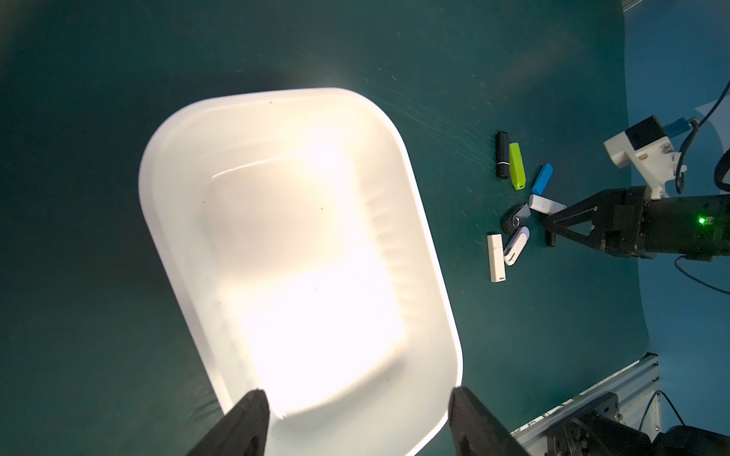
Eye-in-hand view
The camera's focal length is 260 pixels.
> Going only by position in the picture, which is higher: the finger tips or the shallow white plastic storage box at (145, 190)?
In the picture, the shallow white plastic storage box at (145, 190) appears higher than the finger tips.
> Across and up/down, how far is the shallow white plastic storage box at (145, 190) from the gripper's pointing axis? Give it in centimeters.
Move 10.0 centimeters to the left and 5.3 centimeters up.
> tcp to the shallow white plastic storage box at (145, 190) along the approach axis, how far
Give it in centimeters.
I'd say 5.3 centimeters.
